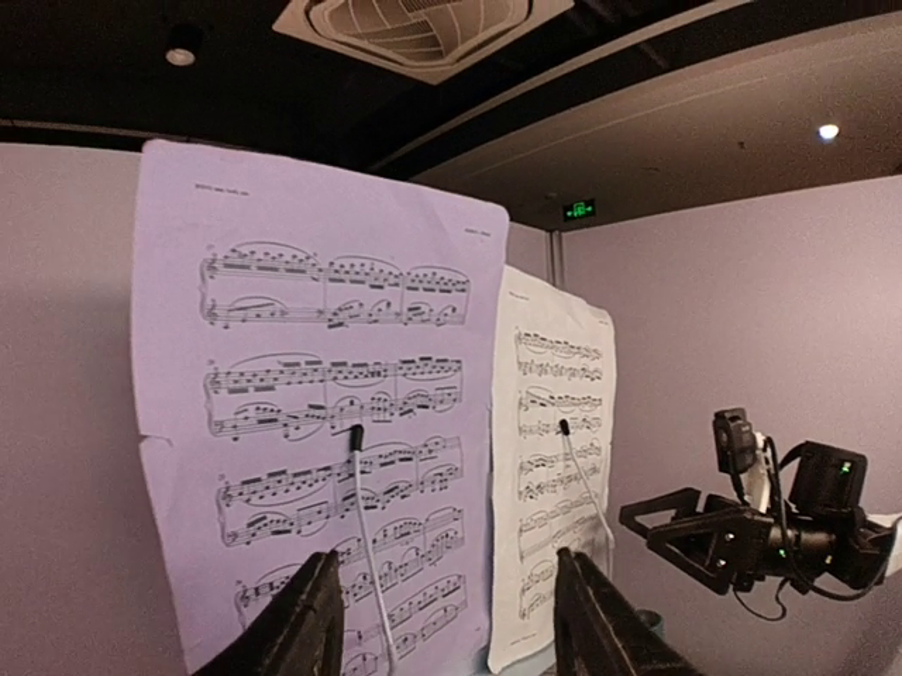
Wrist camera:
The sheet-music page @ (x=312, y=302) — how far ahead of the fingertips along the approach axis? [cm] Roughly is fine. 13
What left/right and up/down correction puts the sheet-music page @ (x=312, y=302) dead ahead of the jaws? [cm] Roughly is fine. left: 6 and up: 1
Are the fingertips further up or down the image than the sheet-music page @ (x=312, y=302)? down
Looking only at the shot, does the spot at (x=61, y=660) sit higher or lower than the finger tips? lower
